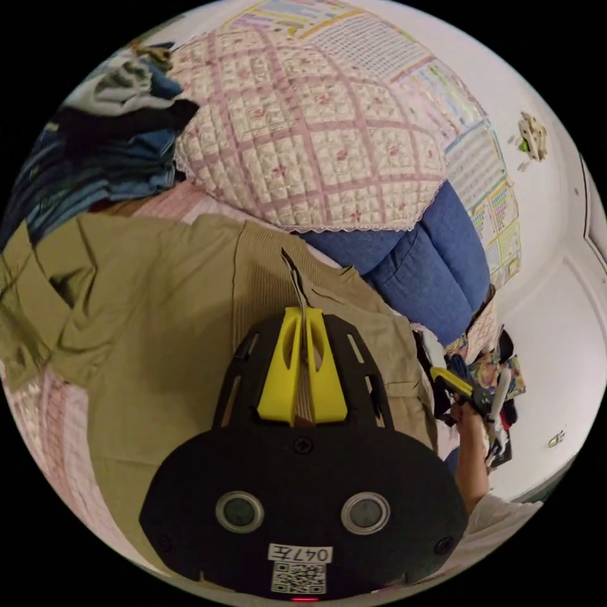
the surface at [458, 274] distance from the surface at [242, 230] (cm):
158.2
the surface at [371, 243] camera range (cm):
82.4
range to the surface at [242, 230] (cm):
55.2
depth reading for the surface at [404, 379] (cm):
70.3
range to the surface at [185, 274] (cm):
37.2
dist the surface at [155, 326] to the surface at [234, 256] (cm):
29.8
depth reading for the surface at [155, 326] (cm):
28.1
